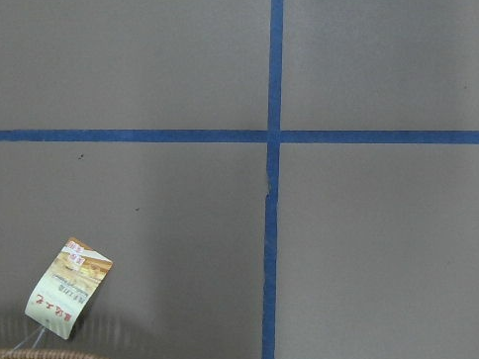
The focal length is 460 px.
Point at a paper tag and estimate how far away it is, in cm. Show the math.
Location: (68, 288)
Opposite edges: (43, 326), (89, 248)
Size in the image = sqrt((89 - 43)^2 + (326 - 248)^2) = 91 px
True size ≈ 7.2 cm
Distance from the camera = focal length * true size / size in the image = 460 * 7.2 / 91 = 36.4 cm
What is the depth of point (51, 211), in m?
0.378
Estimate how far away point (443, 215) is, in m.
0.348
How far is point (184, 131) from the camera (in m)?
0.369
